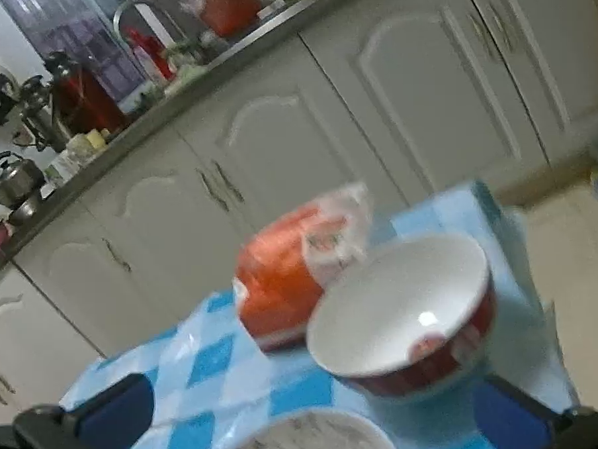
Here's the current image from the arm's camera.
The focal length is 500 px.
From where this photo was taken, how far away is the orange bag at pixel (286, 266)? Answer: About 34.6 cm.
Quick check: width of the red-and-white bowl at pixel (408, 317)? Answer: About 10.1 cm.
